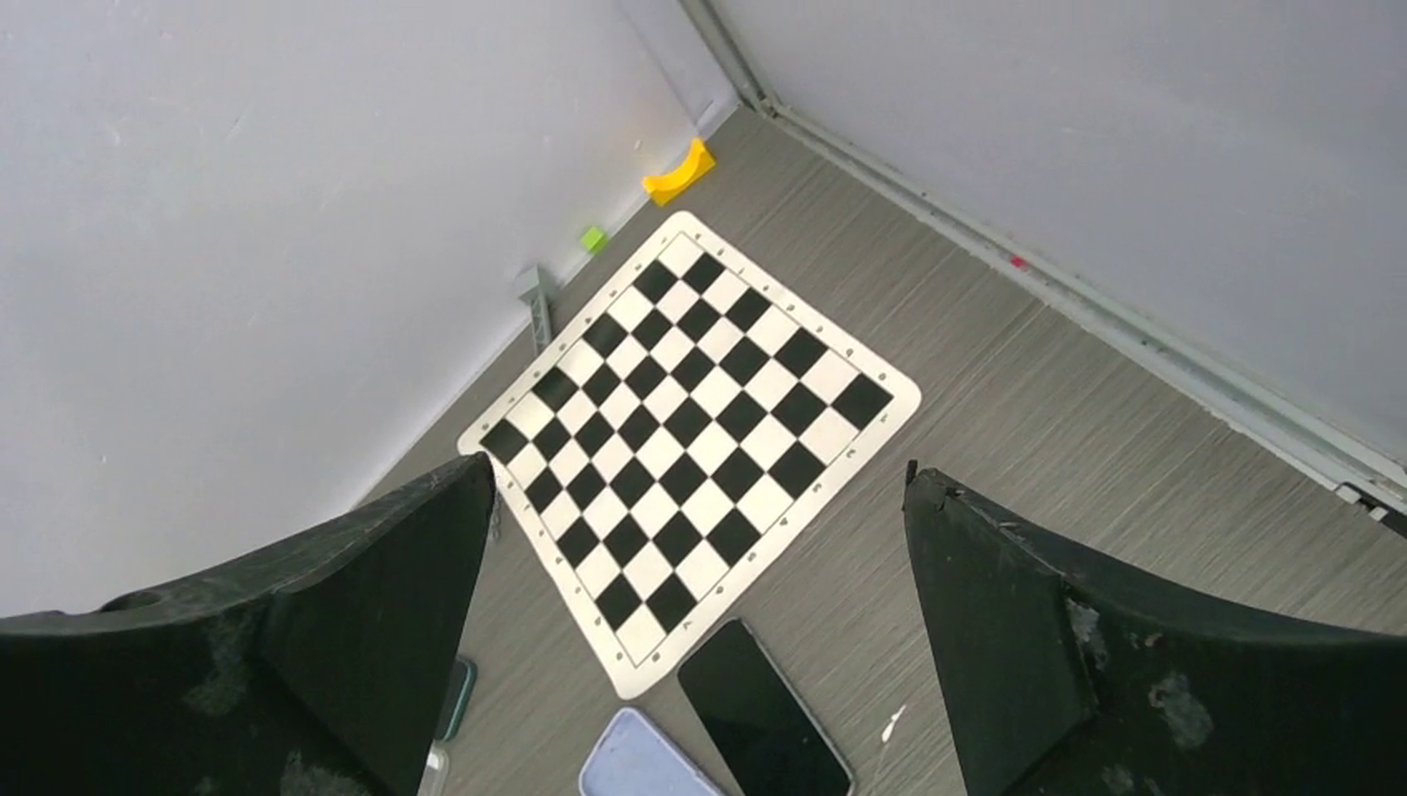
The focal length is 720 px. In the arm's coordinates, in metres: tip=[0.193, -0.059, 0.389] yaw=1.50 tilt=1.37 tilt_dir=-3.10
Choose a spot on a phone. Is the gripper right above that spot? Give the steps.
Phone: pixel (783, 762)
Spot straight below the gripper: (1009, 664)
Error right in the image ≈ -0.154 m
Error up in the image ≈ -0.055 m
Image right, in the arm's axes = (cos(yaw), sin(yaw)) = (cos(1.50), sin(1.50)) = (0.071, 0.997)
Image up, in the arm's axes = (-sin(yaw), cos(yaw)) = (-0.997, 0.071)
Move = error right × image right + error up × image up = -0.154 × (0.071, 0.997) + (-0.055) × (-0.997, 0.071) = (0.044, -0.157) m
Goal = tip + move = (0.193, -0.059) + (0.044, -0.157) = (0.237, -0.216) m
Length of the move = √(0.044² + (-0.157)²) = 0.163 m
Lined up (within 0.02 m)? 0.163 ≥ 0.02, so no
